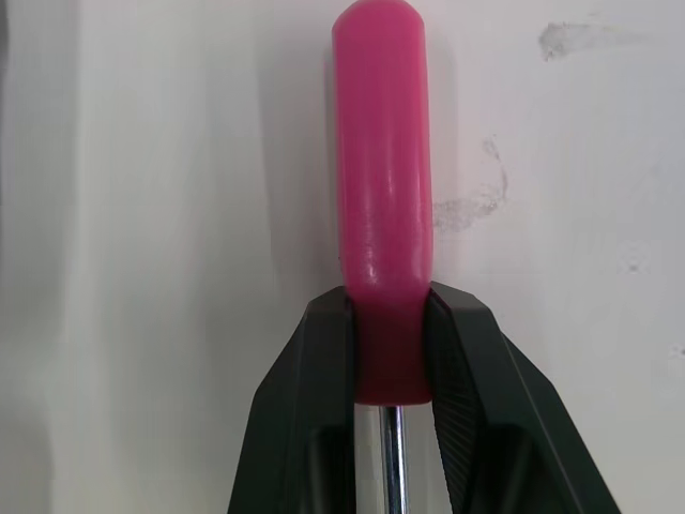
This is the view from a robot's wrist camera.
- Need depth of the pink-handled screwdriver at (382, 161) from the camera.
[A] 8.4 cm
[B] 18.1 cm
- A
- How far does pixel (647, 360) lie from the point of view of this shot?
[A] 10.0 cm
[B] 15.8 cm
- A
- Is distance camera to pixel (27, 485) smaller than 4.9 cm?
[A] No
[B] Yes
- A
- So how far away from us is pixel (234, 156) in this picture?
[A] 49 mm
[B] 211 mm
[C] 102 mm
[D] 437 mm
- C
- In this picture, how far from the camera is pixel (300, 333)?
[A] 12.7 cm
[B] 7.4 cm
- B
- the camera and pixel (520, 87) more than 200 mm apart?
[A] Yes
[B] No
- B
